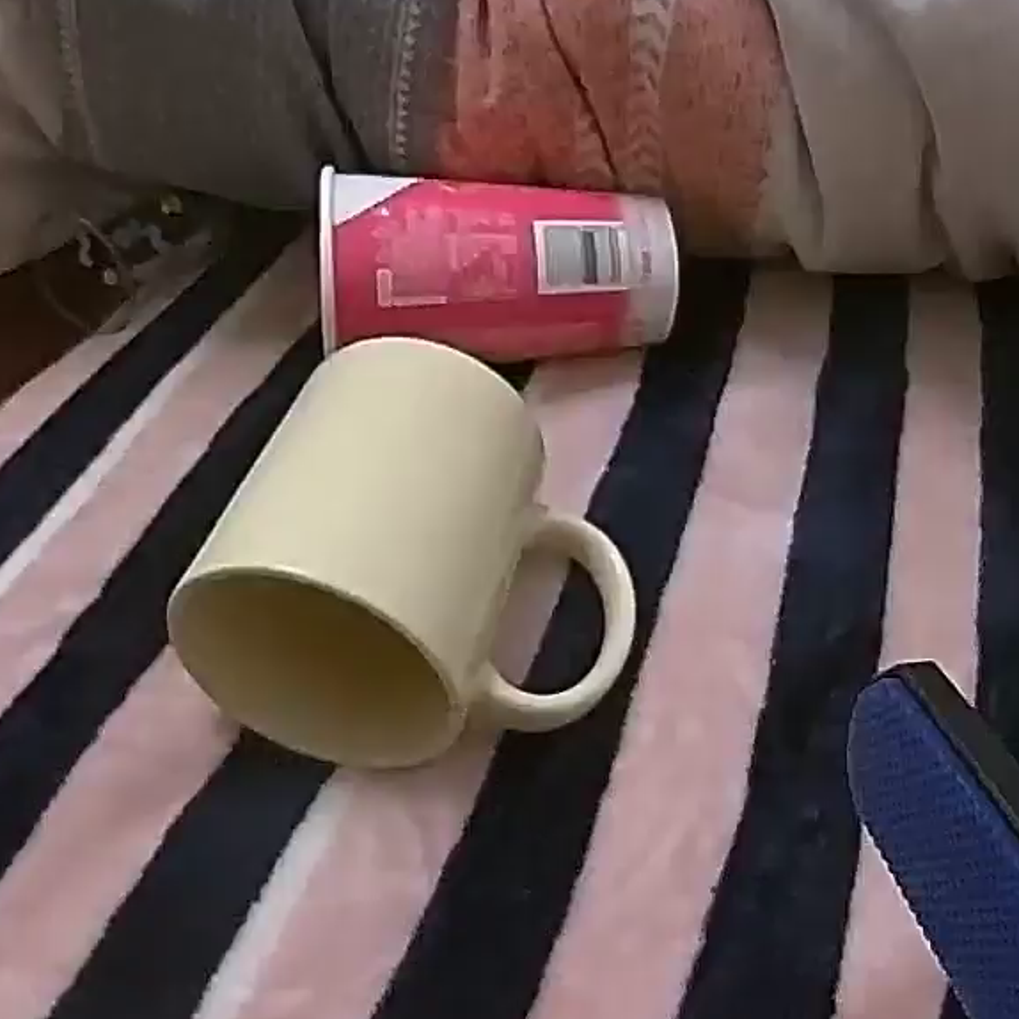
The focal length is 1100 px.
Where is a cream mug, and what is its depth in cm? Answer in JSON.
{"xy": [416, 545], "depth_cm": 26.7}
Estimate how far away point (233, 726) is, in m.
0.297
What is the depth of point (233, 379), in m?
0.431
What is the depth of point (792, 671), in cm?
28.6
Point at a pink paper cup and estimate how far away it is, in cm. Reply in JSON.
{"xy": [494, 272], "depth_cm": 37.5}
